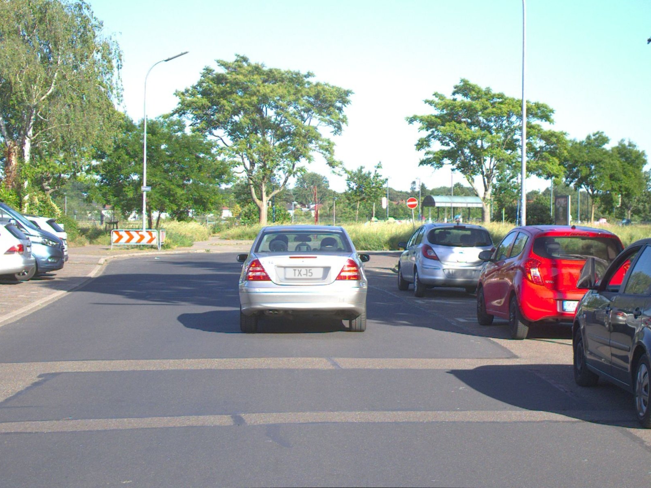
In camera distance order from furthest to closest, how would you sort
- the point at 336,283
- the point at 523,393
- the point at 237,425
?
the point at 336,283 → the point at 523,393 → the point at 237,425

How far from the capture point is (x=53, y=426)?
10785mm

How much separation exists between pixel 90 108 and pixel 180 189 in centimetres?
1209

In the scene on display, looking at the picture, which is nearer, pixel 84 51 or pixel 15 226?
pixel 15 226

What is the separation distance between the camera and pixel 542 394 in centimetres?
1261

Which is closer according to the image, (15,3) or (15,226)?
(15,226)

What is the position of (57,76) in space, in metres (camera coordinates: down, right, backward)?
(-7.18, -11.56, -60.21)

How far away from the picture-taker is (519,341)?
18.0m

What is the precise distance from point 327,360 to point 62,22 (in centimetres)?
5370

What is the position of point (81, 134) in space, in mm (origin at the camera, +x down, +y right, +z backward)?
(-4684, -10512, -60185)

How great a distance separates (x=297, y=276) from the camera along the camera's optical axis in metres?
17.4

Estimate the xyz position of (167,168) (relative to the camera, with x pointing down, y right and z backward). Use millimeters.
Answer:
(-3812, -8005, -70499)

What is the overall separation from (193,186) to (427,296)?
144 ft

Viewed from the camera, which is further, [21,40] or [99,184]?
[99,184]

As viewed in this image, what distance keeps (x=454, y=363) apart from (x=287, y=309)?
2804 mm

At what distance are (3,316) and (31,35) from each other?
47.0 meters

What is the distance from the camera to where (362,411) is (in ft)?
37.5

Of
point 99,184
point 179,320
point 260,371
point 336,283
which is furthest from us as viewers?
point 99,184

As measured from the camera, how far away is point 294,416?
11287mm

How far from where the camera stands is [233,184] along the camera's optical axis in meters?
72.4

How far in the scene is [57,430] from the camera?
10490 mm

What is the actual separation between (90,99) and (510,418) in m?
56.8

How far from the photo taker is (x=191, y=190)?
69297 mm
